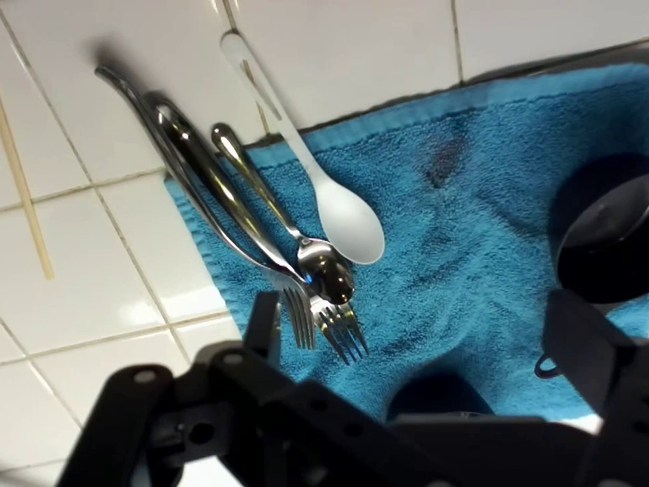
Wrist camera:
- the wooden stick located at (x=8, y=139) z-depth: 282 mm
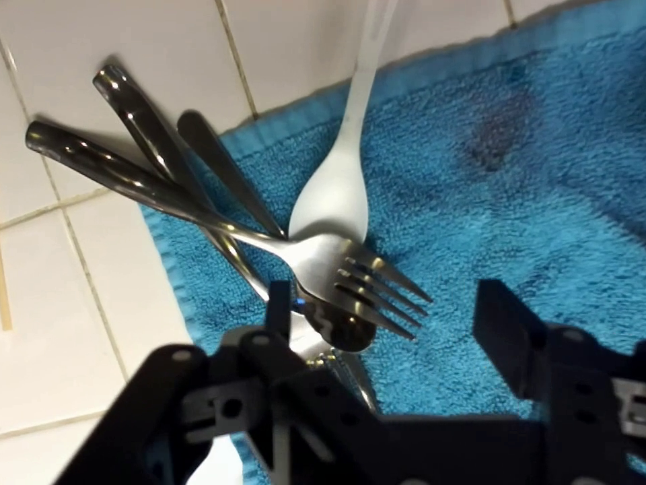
- the shiny silver four-tined metal fork located at (x=319, y=265) z-depth: 213 mm
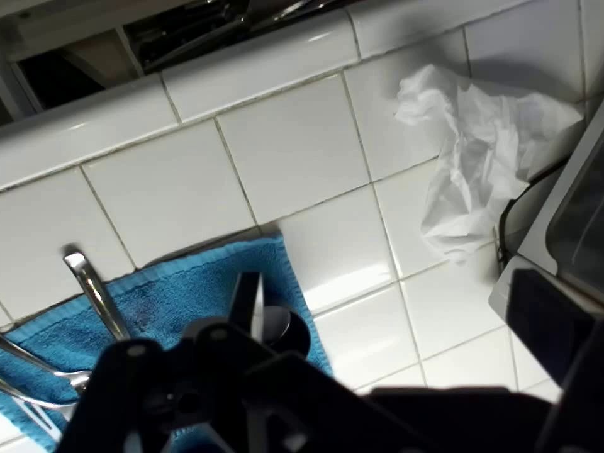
- the surface at (x=328, y=33) z-depth: 360 mm
